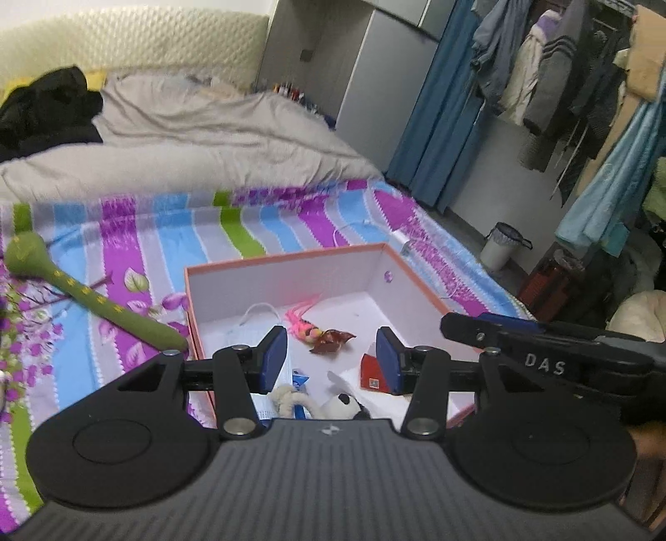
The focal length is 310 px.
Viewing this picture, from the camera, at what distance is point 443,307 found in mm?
439

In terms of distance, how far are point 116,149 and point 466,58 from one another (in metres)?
2.29

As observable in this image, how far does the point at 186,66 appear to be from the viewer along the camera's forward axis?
141.7cm

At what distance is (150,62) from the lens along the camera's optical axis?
1.27 metres

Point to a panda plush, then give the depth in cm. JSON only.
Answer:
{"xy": [346, 406], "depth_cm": 34.2}

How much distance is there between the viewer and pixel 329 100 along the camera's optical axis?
1.89 m

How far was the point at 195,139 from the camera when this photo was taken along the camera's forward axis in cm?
80.4

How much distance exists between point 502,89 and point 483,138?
0.98 metres

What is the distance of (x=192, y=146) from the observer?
2.272 ft

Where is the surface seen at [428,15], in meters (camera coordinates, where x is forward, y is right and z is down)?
(1.589, 0.669, -1.719)

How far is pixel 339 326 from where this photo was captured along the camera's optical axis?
52.0 cm

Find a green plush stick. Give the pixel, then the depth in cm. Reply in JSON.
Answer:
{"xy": [96, 304], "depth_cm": 38.0}

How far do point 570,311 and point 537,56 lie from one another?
1.36 m

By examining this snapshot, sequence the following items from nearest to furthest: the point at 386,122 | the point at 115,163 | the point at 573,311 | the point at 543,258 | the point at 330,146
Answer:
1. the point at 115,163
2. the point at 330,146
3. the point at 573,311
4. the point at 543,258
5. the point at 386,122

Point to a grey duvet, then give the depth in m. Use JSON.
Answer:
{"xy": [200, 137], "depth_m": 0.812}

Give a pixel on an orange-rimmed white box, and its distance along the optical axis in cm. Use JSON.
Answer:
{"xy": [291, 256], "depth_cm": 45.7}

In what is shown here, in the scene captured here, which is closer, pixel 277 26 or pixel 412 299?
pixel 412 299

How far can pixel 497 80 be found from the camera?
108.6cm

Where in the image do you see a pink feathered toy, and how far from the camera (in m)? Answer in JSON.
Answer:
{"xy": [302, 325], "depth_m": 0.482}

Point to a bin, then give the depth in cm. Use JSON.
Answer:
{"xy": [502, 246], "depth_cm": 189.8}

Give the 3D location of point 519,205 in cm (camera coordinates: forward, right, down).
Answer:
(194.1, 135.4, -40.8)

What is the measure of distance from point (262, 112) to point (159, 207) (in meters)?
0.67

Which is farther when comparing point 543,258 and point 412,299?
point 543,258
